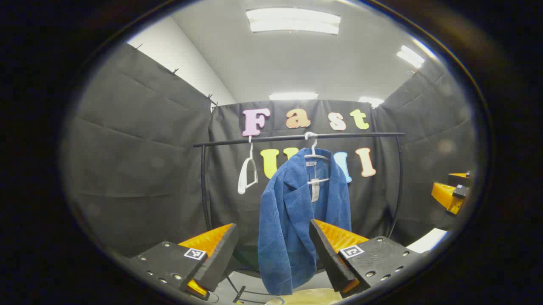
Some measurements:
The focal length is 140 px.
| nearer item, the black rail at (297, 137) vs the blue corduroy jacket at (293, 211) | the blue corduroy jacket |
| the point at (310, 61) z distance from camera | 174.9 centimetres |
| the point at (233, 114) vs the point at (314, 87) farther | the point at (314, 87) |
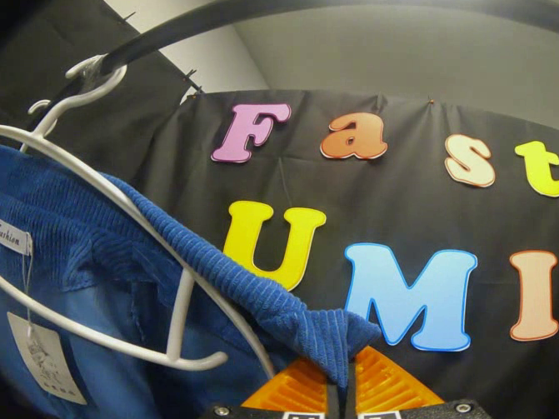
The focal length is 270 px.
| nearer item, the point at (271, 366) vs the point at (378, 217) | the point at (271, 366) |
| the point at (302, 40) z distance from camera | 191.1 centimetres |
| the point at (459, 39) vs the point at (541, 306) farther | the point at (459, 39) |
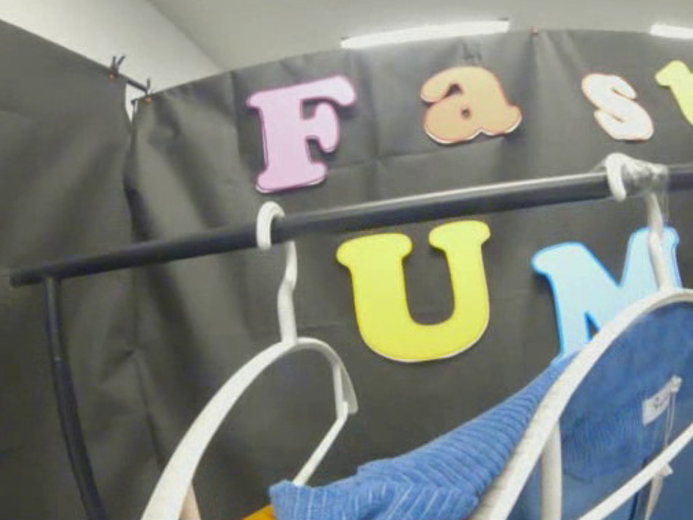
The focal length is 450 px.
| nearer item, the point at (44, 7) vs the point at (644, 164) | the point at (644, 164) |
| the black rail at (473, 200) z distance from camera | 24.0 centimetres |
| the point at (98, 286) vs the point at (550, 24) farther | the point at (550, 24) |
